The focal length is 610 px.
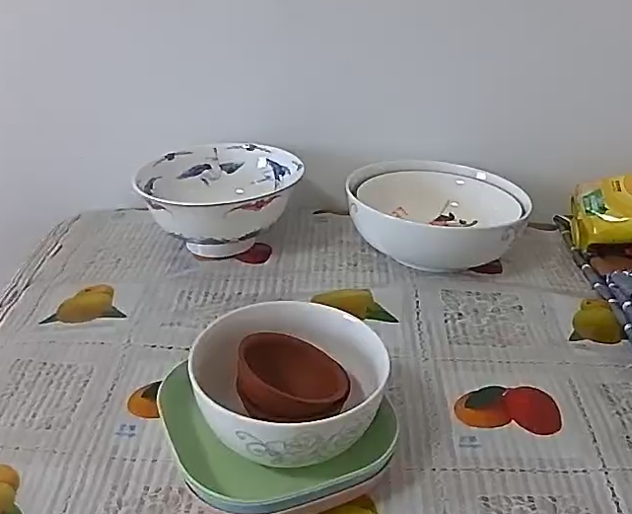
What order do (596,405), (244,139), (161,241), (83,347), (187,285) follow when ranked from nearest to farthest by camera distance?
(596,405)
(83,347)
(187,285)
(161,241)
(244,139)

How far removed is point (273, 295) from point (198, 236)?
0.100 meters

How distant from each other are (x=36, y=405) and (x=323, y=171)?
17.50 inches

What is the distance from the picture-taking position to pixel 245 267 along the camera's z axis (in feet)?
2.019

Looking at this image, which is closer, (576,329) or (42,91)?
(576,329)

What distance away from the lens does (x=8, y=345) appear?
503 mm

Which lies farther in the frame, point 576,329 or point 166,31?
point 166,31

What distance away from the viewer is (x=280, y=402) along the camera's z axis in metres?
0.340

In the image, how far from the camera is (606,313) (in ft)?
1.797

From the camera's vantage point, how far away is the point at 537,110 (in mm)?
708

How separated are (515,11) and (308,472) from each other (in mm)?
579

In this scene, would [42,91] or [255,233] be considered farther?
[42,91]

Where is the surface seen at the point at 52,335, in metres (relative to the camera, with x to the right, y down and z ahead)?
(-0.240, 0.061, 0.513)

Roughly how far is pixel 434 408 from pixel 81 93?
0.569 m

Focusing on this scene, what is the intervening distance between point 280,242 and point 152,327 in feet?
0.633

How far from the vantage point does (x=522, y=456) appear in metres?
0.389

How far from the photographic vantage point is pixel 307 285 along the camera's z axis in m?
0.583

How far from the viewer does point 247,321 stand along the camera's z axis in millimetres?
407

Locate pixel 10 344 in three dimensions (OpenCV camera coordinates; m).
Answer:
(-0.281, 0.066, 0.503)

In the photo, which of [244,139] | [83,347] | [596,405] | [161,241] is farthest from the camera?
[244,139]

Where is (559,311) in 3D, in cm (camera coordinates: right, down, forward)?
(23.3, 4.6, 55.0)

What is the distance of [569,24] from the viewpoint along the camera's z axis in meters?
0.657

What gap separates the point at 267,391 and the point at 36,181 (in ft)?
1.856
